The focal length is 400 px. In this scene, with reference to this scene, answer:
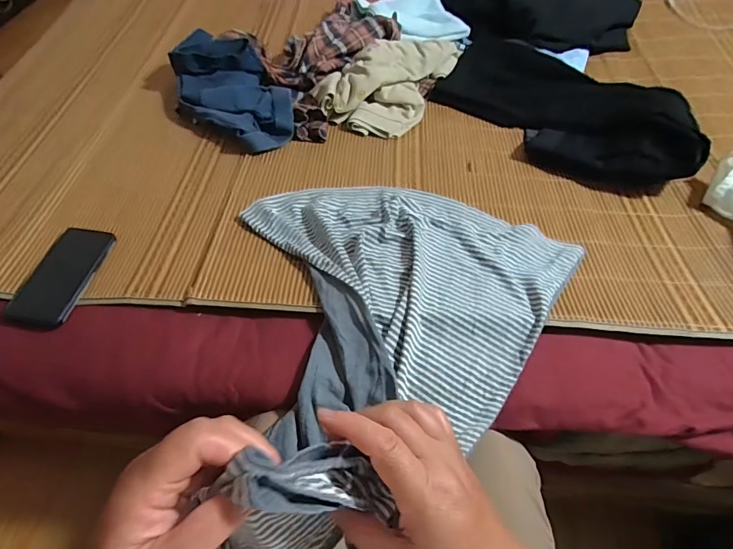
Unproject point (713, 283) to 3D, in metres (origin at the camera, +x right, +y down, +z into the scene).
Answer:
(0.451, 0.014, 0.567)

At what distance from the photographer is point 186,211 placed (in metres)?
0.609

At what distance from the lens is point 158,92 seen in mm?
798

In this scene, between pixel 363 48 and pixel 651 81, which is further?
pixel 651 81

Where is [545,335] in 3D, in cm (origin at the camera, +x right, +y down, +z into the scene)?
(21.2, 7.4, 50.0)

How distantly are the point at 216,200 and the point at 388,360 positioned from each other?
37.6 cm

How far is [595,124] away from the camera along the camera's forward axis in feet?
2.306

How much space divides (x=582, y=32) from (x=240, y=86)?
738 mm

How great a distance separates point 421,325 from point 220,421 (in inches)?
12.32

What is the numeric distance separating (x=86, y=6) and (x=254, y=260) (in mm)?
909

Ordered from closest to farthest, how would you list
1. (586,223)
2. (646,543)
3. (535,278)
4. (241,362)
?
1. (241,362)
2. (535,278)
3. (586,223)
4. (646,543)

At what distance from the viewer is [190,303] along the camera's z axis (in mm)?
497

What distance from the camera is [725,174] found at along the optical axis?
0.655m

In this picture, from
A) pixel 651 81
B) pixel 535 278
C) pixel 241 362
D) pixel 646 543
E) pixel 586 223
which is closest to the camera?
pixel 241 362

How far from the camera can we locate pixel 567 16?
3.027 ft

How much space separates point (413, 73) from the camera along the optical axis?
31.88 inches

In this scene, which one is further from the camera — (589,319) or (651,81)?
(651,81)

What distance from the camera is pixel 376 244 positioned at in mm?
583

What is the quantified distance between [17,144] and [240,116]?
15.39 inches

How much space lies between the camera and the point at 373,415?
272 mm

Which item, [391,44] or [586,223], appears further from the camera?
[391,44]

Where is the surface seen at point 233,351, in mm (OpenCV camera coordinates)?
(-167, 96, 486)

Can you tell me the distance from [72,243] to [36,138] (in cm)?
29.0
